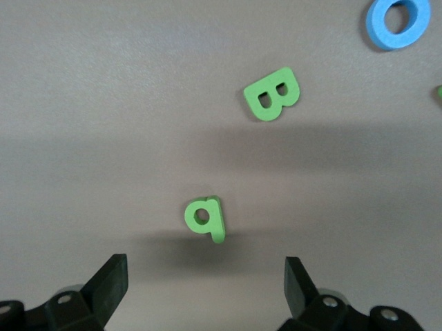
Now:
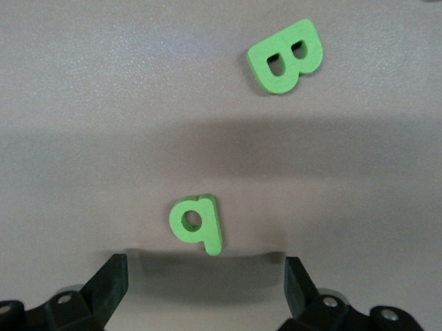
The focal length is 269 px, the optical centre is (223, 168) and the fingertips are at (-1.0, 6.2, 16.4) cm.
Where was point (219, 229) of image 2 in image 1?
[223, 222]
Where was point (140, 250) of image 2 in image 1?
[159, 238]
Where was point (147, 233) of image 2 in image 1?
[165, 225]
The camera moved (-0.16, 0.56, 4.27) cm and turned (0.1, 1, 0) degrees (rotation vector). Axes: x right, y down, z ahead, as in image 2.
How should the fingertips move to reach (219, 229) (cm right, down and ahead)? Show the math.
In image 1: (223, 222)
Lens distortion: small
With the camera's turn undone = (223, 222) rotated by (-0.1, -1, 0) degrees = (218, 222)
Disparity in y = 222 - 229 = -7 px, too small to triangulate
Depth ≈ 14.3 cm
Right of the camera = (x - centre x) × depth / focal length = (219 - 223) × 14.3 / 269 = -0.2 cm
Down from the camera = (y - centre y) × depth / focal length = (229 - 168) × 14.3 / 269 = 3.2 cm
Offset = (right, down, depth) - fingertips = (-0.2, 3.2, 14.3) - (-1.0, 6.2, 16.4) = (0.8, -3.0, -2.1) cm
Between the fingers? no
